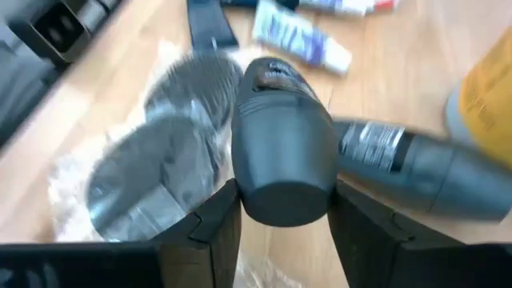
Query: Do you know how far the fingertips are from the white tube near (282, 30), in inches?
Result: 7in
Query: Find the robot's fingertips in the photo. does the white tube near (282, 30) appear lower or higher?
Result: higher
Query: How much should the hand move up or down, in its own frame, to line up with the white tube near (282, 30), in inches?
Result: 3in up
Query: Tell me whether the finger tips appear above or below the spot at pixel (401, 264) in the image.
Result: above
